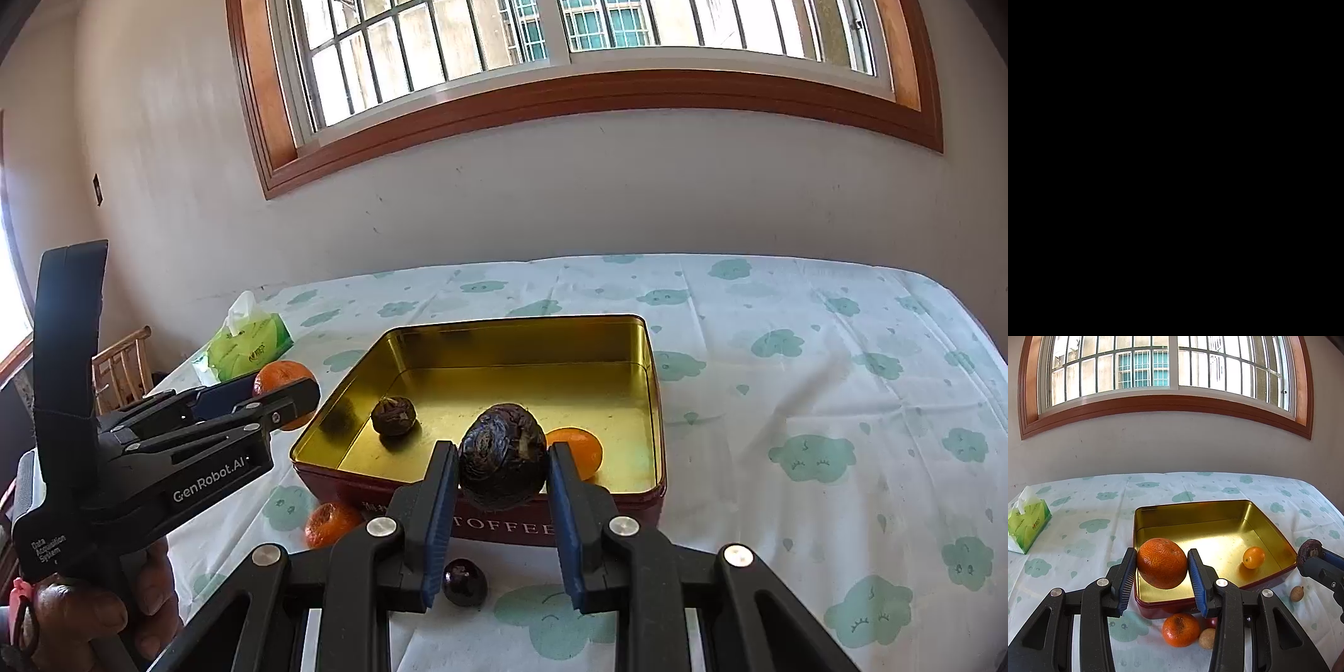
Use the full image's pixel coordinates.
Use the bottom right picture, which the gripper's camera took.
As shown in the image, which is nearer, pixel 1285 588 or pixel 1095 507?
pixel 1285 588

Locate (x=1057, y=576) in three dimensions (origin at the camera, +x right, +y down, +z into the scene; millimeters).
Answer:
(-191, 117, 187)

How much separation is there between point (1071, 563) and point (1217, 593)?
0.25 m

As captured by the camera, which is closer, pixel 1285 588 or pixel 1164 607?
pixel 1164 607

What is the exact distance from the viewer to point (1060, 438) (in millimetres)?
527

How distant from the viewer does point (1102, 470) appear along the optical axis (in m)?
0.64

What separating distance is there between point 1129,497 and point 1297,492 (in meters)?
0.62

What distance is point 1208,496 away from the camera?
42.8cm

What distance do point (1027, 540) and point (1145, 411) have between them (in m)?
0.57

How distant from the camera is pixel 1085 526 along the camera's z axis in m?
0.30

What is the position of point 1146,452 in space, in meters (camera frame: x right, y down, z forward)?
(-0.117, -0.213, 0.623)

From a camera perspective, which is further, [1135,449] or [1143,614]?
[1135,449]

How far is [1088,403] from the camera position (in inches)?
18.68

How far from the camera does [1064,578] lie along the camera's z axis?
0.19 meters

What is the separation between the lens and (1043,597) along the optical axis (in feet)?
0.48

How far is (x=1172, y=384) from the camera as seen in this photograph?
0.56 metres

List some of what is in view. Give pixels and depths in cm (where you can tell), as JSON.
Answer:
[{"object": "open gold tin", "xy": [1212, 513], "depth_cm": 32.1}, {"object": "small orange", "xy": [1253, 557], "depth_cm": 21.5}, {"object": "green tissue pack", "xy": [1023, 527]}]

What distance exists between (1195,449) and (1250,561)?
0.53 metres
